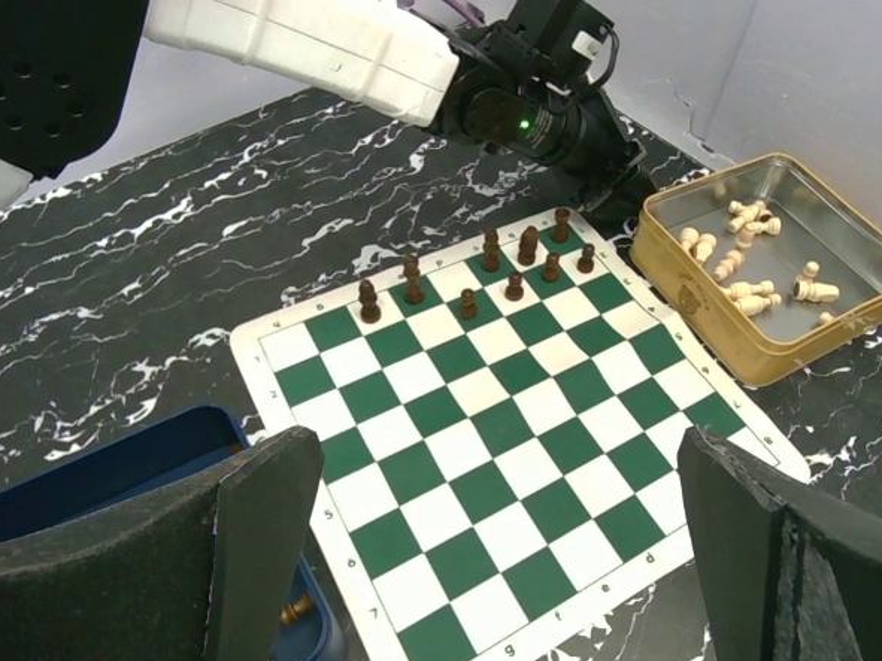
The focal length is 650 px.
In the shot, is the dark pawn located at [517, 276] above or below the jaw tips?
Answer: above
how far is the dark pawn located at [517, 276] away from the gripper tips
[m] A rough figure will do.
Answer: around 0.40 m
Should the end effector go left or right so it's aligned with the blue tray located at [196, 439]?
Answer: left
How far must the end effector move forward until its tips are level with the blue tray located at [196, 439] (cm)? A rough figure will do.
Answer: around 16 cm
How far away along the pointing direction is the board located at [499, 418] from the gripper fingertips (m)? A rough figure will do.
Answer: around 0.20 m
